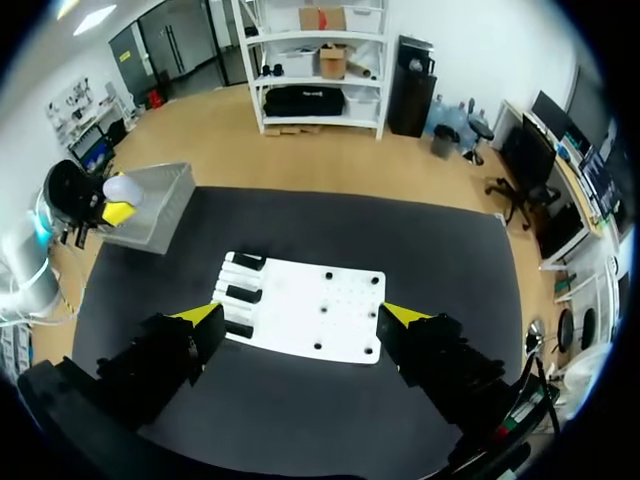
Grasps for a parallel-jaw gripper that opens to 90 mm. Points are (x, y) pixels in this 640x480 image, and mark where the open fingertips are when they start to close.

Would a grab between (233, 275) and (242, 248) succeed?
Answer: Yes

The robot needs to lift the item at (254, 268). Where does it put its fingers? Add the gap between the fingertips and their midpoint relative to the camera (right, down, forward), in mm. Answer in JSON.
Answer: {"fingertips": [[248, 274], [254, 254]], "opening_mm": 41, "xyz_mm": [-103, 58, 373]}

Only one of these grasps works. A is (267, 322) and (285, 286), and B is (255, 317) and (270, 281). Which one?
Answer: B

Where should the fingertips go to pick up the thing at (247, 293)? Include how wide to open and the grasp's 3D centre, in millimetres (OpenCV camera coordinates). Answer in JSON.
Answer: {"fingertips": [[244, 308], [249, 285]], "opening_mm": 41, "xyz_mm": [-104, 109, 339]}

